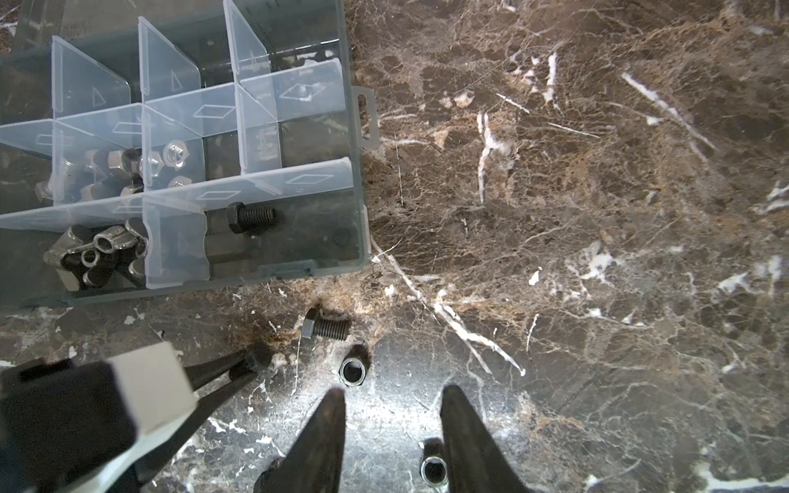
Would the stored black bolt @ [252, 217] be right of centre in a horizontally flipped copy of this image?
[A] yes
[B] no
A
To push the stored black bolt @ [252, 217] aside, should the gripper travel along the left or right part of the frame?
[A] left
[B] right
A
